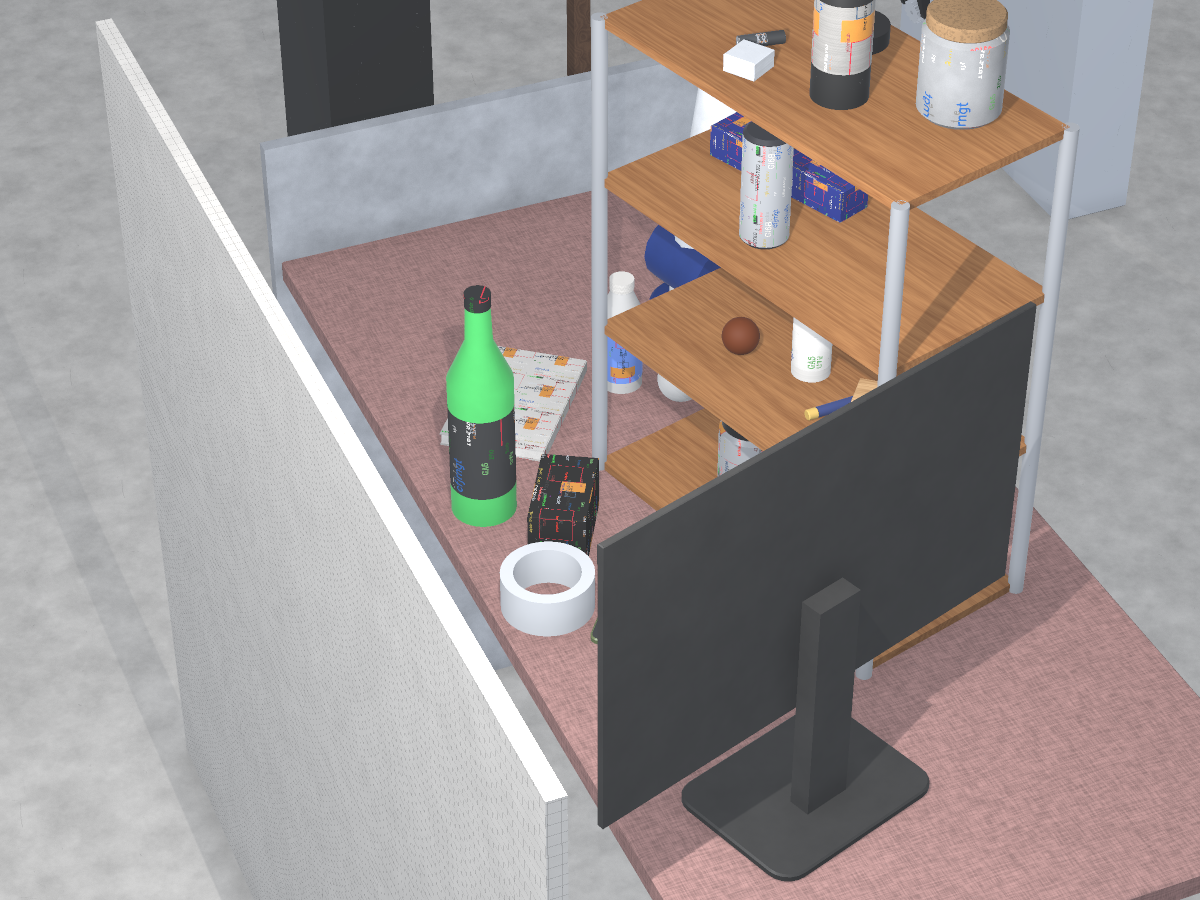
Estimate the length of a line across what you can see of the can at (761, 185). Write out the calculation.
Real size ≈ 5.2 cm
Edges: (741, 185), (791, 187)
Size in pixels = √((791 − 741)² + (187 − 185)²) = 50 px
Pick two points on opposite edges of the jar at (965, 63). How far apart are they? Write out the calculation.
Real size ≈ 8.4 cm
Edges: (919, 60), (1005, 67)
Size in pixels = √((1005 − 919)² + (67 − 60)²) = 86 px
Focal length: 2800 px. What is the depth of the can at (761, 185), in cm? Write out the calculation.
Depth = focal length × real size / size in pixels = 2800 × 5.2 / 50 = 291.2 cm
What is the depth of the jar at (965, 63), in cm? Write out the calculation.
Depth = focal length × real size / size in pixels = 2800 × 8.4 / 86 = 273.5 cm
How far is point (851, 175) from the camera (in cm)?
269.7
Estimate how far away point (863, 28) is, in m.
2.74
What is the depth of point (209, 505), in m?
3.44
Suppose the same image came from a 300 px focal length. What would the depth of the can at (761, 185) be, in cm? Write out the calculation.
Depth = focal length × real size / size in pixels = 300 × 5.2 / 50 = 31.2 cm
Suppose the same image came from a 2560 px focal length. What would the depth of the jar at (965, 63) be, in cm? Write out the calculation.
Depth = focal length × real size / size in pixels = 2560 × 8.4 / 86 = 250.0 cm
